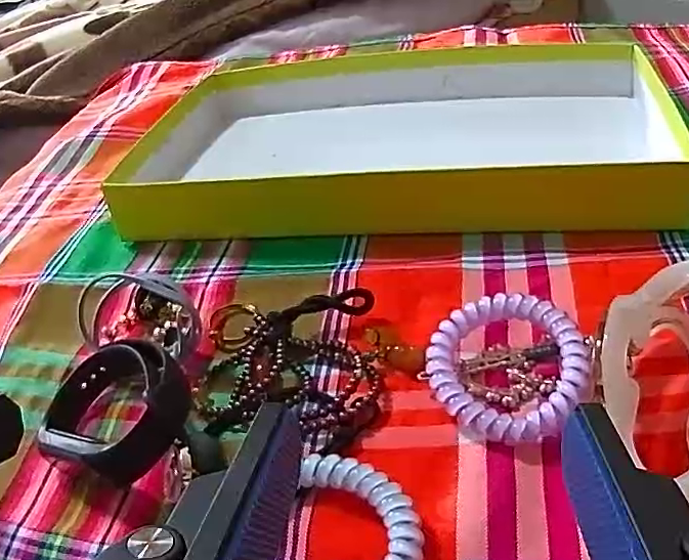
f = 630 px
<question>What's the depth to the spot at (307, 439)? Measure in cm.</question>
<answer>Somewhere near 20 centimetres.</answer>
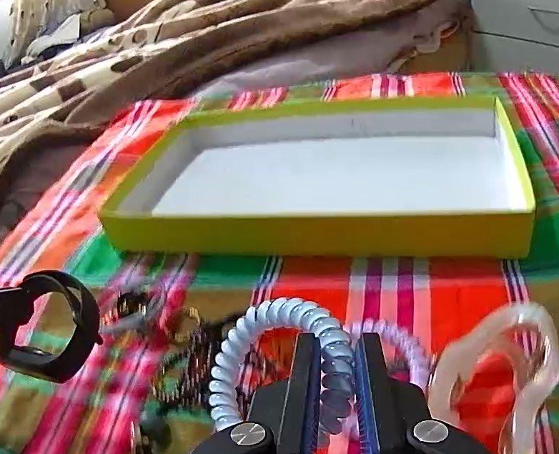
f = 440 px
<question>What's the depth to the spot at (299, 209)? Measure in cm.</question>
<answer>Somewhere near 30 centimetres.</answer>
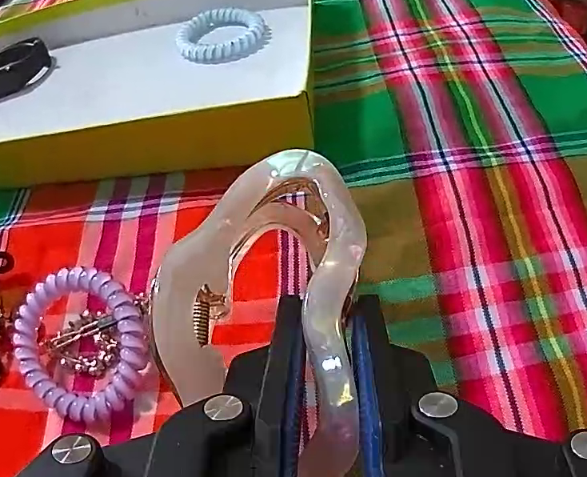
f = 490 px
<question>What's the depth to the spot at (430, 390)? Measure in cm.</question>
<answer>Somewhere near 9 centimetres.</answer>
